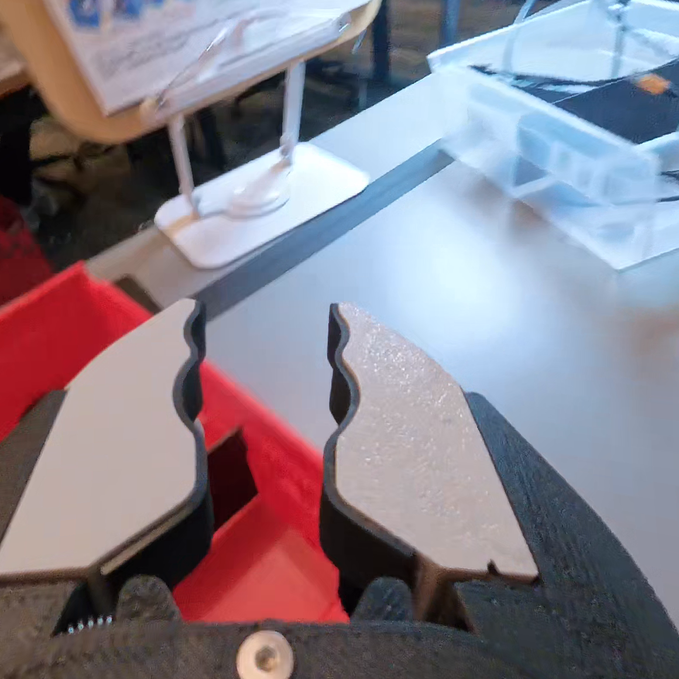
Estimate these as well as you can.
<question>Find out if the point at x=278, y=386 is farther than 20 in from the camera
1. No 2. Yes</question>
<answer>1</answer>
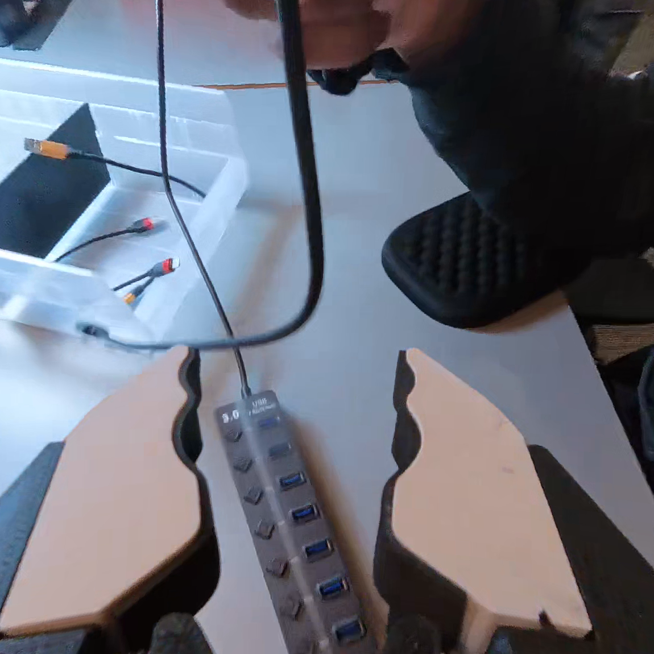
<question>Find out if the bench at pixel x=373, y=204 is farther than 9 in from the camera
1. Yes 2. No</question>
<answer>1</answer>
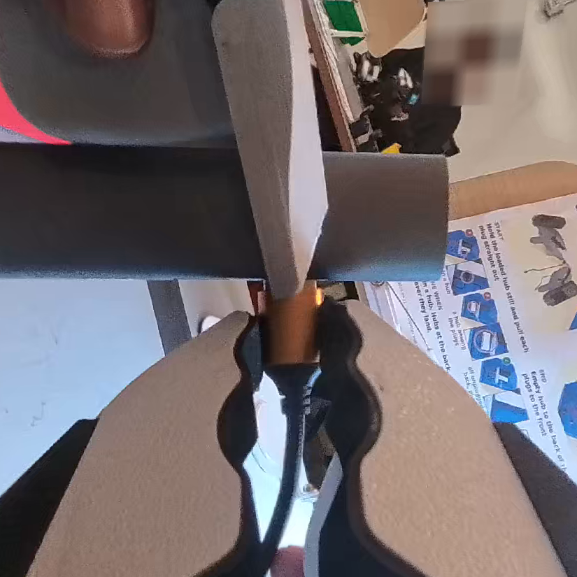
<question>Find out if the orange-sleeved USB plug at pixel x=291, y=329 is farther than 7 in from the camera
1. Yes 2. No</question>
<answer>2</answer>
